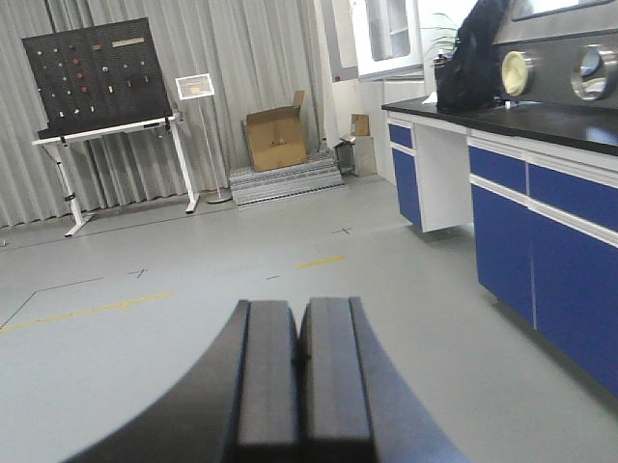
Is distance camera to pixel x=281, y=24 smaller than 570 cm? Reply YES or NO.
YES
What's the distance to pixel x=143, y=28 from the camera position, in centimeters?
375.7 cm
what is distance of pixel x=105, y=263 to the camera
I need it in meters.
3.194 m
